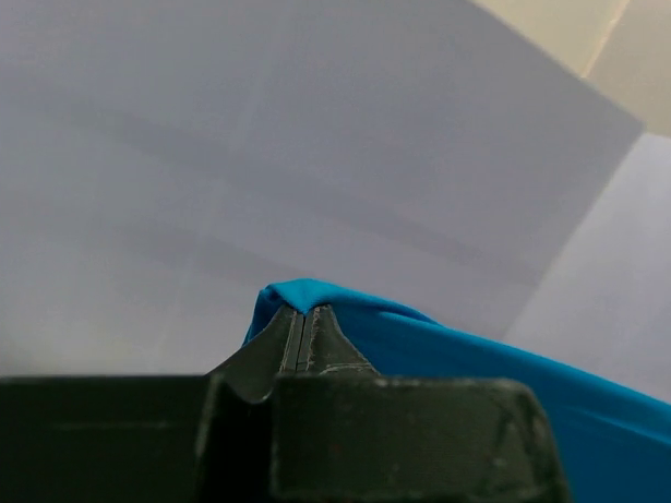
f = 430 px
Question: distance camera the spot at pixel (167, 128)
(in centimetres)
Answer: 68.0cm from the camera.

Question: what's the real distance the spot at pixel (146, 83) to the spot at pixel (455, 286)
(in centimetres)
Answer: It's about 75.2cm.

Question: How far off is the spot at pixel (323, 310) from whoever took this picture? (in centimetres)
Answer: Looks like 12.5cm.

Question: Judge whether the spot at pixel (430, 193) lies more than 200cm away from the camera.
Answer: No.

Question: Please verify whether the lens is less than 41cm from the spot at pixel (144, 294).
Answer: No.

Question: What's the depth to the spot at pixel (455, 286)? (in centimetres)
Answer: 100.4cm or so.

